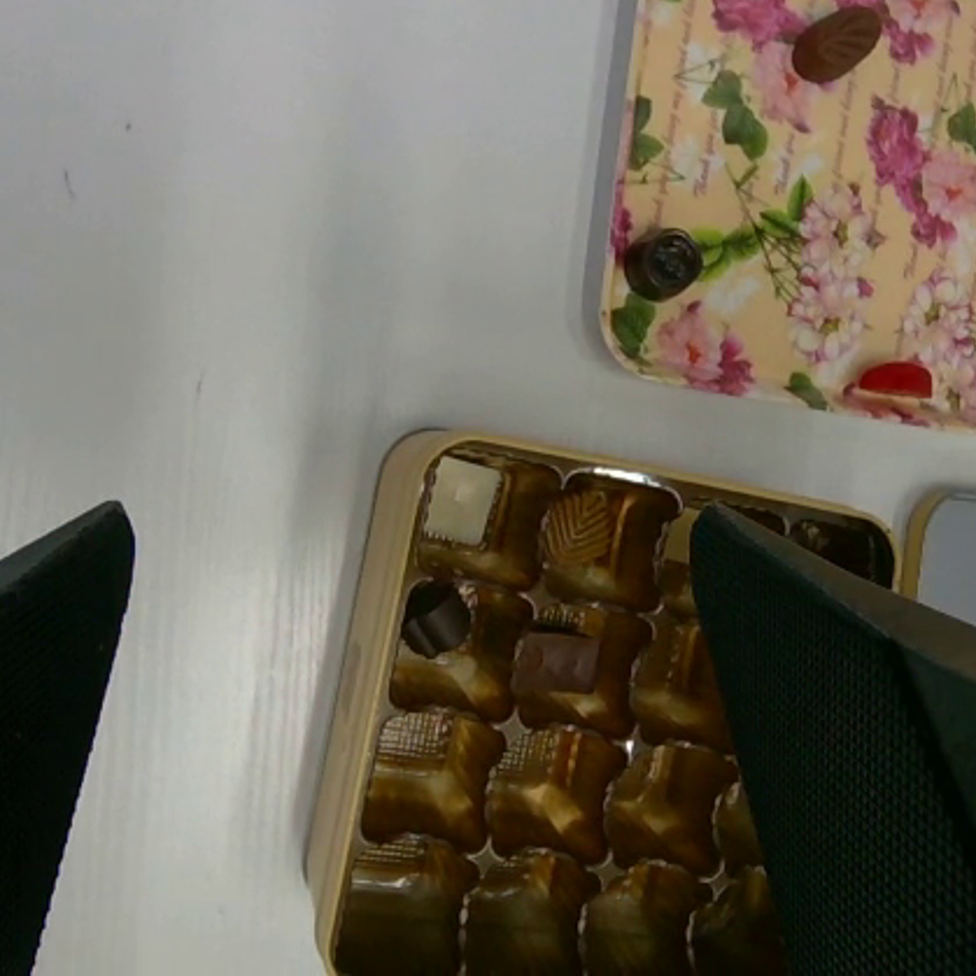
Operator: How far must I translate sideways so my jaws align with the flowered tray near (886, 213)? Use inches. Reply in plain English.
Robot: The TCP must translate sideways to align with the flowered tray near (886, 213), by 7.7 inches right.
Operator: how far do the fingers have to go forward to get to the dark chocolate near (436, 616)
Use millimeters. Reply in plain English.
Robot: Looking down the gripper's axis, the fingertips are behind the dark chocolate near (436, 616) by 67 millimeters.
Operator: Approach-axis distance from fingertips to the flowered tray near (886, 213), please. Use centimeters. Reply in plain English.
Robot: Looking down the gripper's axis, the fingertips are behind the flowered tray near (886, 213) by 22.6 centimeters.
